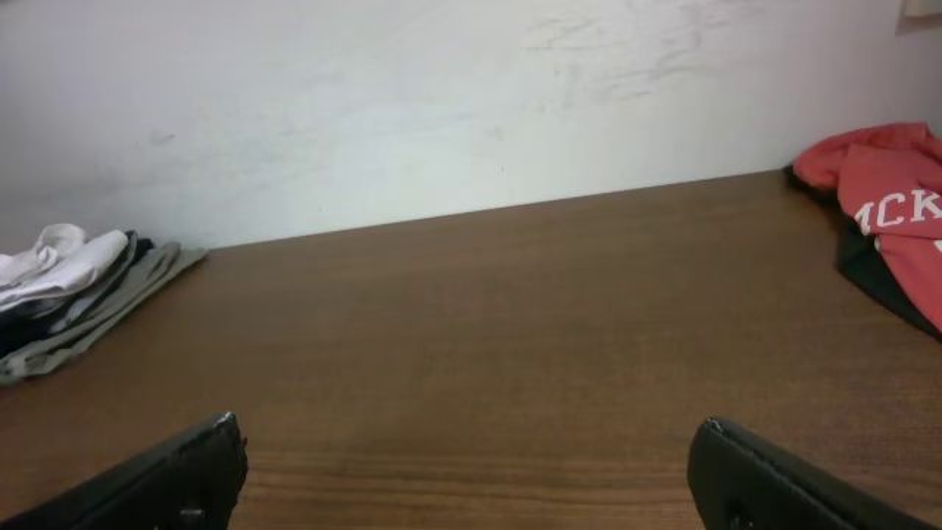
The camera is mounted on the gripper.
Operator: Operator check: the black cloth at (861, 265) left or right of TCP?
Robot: right
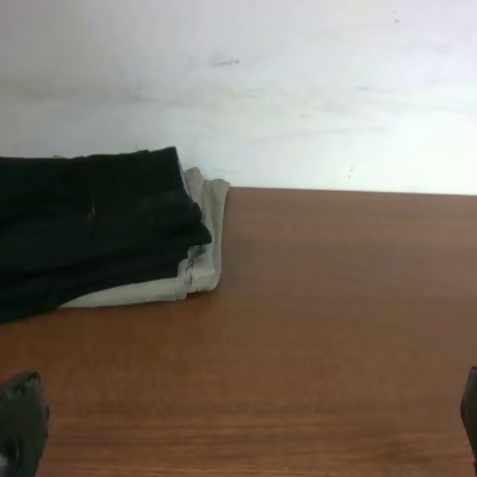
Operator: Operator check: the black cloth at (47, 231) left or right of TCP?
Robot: left
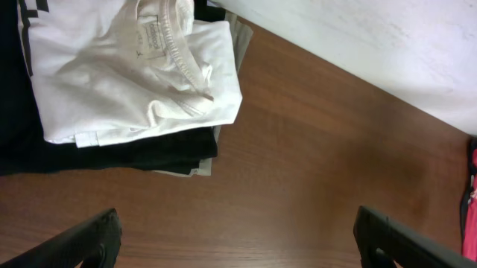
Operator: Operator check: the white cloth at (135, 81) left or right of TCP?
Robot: left
